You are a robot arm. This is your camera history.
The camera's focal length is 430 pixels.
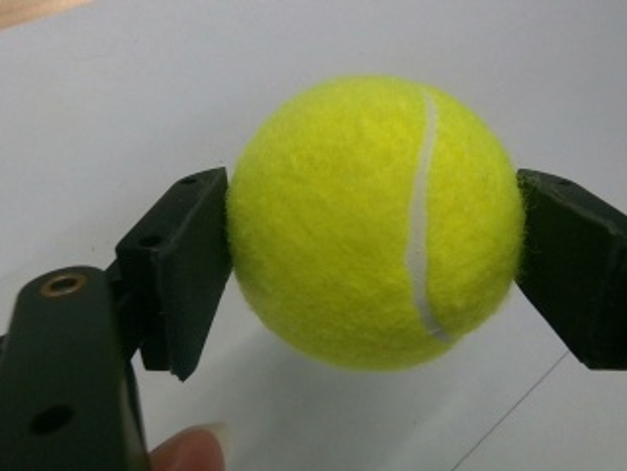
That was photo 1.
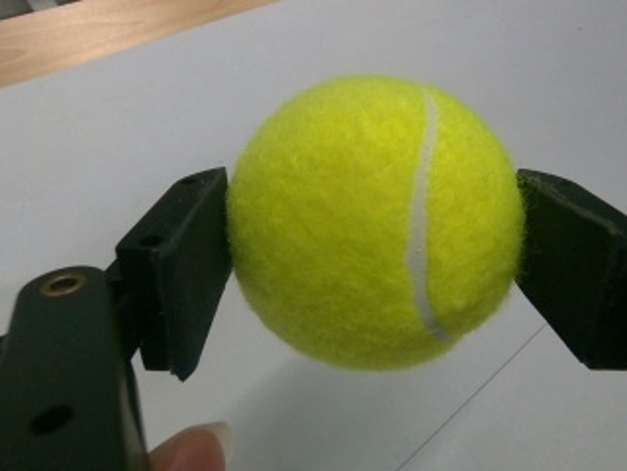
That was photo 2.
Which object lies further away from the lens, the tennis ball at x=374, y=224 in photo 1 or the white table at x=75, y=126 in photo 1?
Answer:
The white table
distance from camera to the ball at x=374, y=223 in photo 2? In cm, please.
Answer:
8.3 centimeters
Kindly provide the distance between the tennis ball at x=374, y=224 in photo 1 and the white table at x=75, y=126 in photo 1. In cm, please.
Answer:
18.7 centimeters
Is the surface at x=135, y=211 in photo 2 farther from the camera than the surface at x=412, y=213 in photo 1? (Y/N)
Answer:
Y
